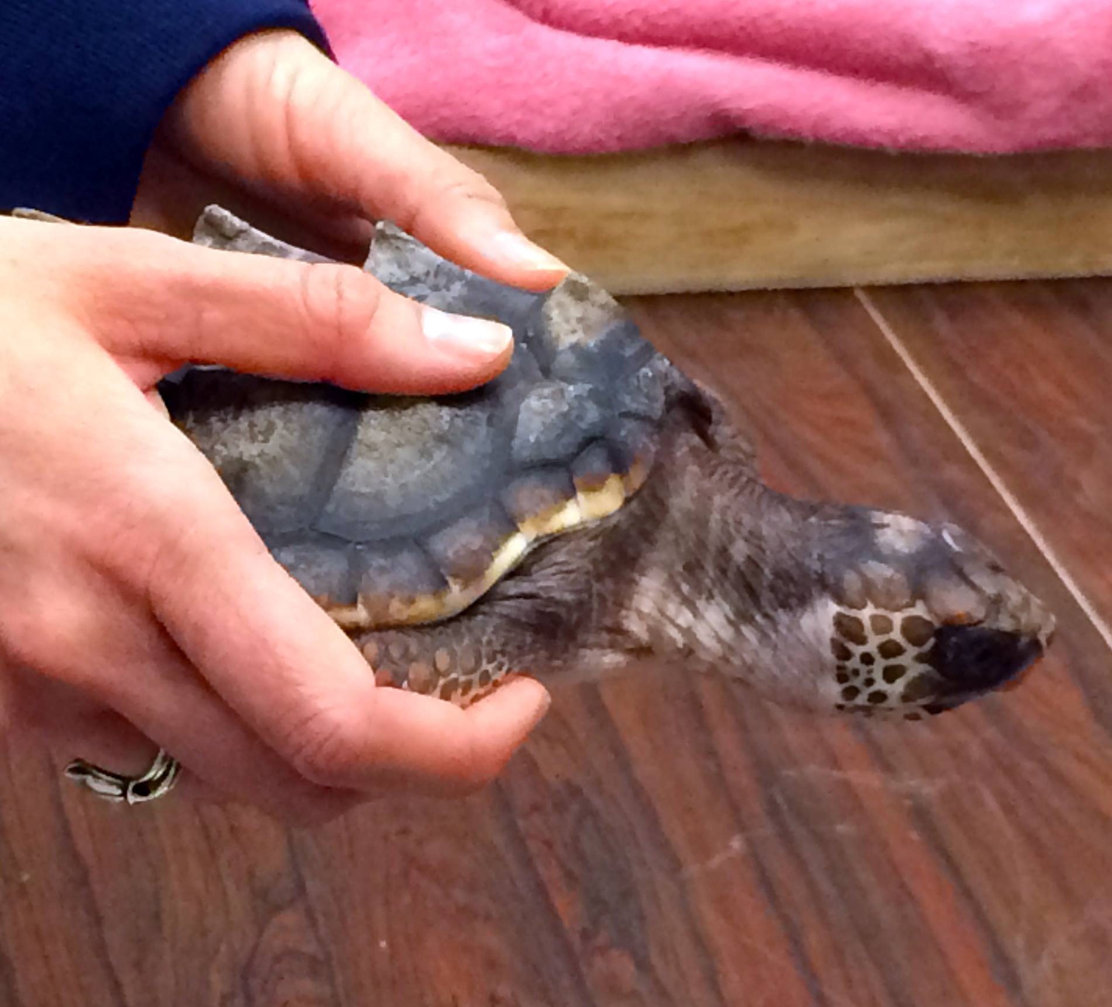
> dist the silver ring near x=125, y=783 to the sea turtle near x=590, y=521?
0.092 metres.
> If I'm looking through this camera, how far away is the sea turtle?
0.288 metres.
> Is the silver ring at less than 0.6 metres from the camera? (Y/N)
Y.
> I'm trying to figure out if pixel x=375, y=531 or pixel x=1072, y=773 is closer to the camera. Which?
Pixel x=375, y=531.
> How far apart, point to point, are pixel x=269, y=134 and pixel x=715, y=816?
0.169 metres.
